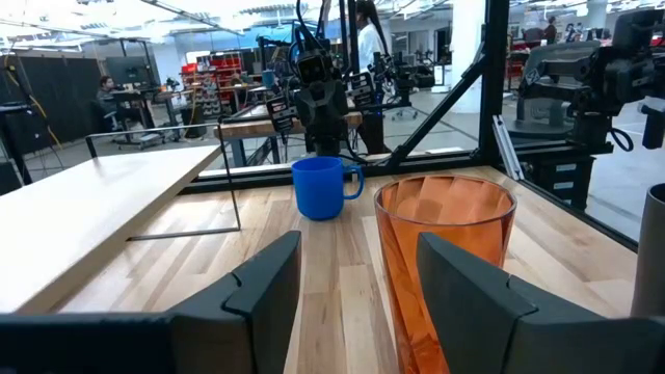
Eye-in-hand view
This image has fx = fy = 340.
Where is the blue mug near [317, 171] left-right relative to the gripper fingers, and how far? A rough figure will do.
4 centimetres to the left.

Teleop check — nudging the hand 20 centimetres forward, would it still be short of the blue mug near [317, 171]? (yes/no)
Yes.

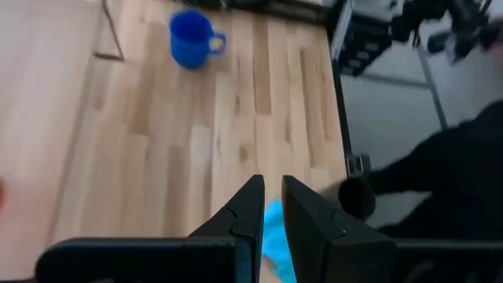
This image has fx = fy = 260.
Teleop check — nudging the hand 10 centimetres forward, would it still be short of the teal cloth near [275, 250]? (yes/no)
Yes.

